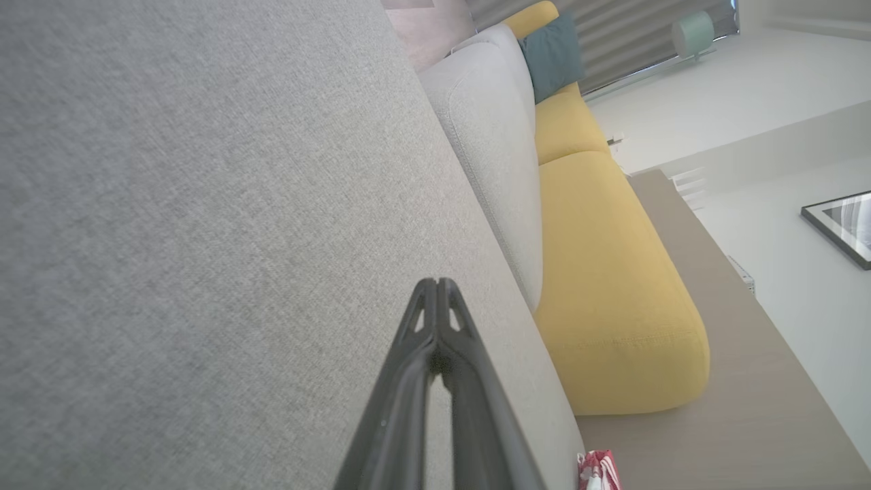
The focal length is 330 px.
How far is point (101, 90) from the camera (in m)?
0.10
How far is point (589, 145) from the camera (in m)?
1.58
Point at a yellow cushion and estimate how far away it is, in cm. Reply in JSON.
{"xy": [621, 329], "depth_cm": 73.8}
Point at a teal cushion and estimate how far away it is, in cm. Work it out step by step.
Position in the image: (548, 46)
Edge pixels: (544, 26), (561, 87)
Size in the image = √((561 − 544)² + (87 − 26)²) = 63 px
True size ≈ 42.5 cm
Distance from the camera = focal length × true size / size in the image = 330 × 42.5 / 63 = 222.6 cm
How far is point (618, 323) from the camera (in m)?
0.75
